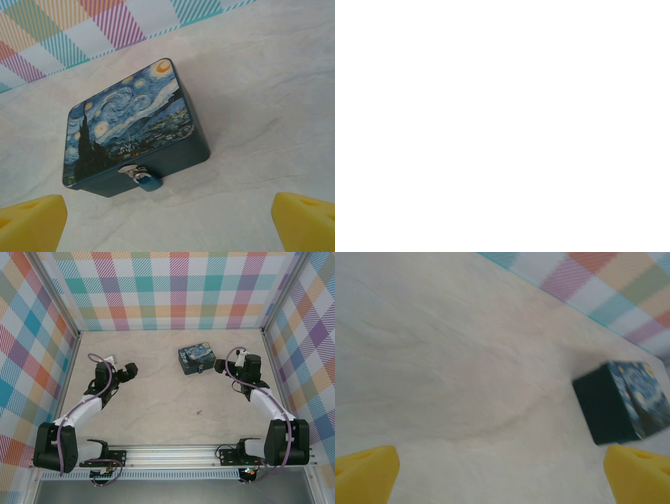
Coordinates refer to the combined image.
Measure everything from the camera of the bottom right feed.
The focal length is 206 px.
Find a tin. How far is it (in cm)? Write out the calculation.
Position in the image: (623, 404)
Opposite edges: (608, 361), (638, 439)
Size in pixels = sqrt((638 - 608)**2 + (439 - 361)**2) = 84 px
Physical size ~ 12.2 cm
Distance = focal length * physical size / size in pixels = 206 * 12.2 / 84 = 29.9 cm
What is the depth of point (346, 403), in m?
0.186
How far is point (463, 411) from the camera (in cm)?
24.5
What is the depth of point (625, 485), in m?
0.080
